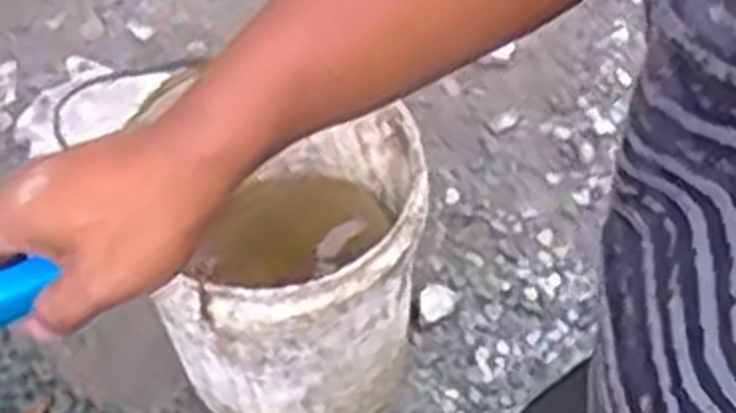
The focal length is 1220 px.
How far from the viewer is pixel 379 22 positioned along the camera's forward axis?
0.51 meters

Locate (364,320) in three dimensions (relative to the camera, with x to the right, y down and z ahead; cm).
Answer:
(-0.4, 11.5, 122.6)

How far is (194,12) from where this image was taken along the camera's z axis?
1744mm

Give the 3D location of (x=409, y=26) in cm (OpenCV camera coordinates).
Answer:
(1.8, -7.4, 51.5)

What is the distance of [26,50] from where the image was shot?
1.78 metres

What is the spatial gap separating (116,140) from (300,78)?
8.7 centimetres

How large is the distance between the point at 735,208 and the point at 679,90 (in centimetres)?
4.1

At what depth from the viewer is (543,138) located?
1.63 meters

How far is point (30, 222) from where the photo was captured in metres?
0.54

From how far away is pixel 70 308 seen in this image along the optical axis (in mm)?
561

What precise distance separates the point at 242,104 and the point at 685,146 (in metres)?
0.25

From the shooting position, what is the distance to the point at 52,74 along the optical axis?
1739mm

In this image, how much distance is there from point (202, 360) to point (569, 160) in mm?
625

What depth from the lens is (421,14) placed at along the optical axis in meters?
0.51

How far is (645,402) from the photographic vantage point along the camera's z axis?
0.36 meters

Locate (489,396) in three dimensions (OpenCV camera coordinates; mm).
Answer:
(144, 225, 1427)

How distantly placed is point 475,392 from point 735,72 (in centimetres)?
117.3
